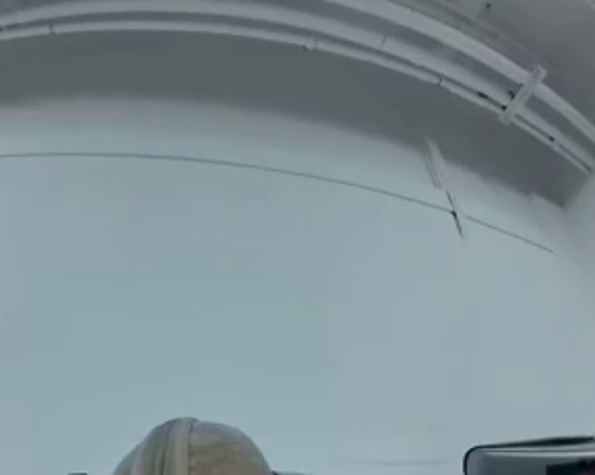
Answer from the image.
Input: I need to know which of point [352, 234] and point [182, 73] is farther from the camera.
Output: Point [182, 73]
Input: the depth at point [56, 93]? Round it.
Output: 134 centimeters
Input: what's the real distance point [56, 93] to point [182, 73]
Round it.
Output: 69 centimeters
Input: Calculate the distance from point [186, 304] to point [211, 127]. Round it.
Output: 90 centimeters
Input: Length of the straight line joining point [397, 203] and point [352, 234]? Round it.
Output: 35 centimeters
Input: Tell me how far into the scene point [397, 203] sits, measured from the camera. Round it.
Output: 150 centimeters
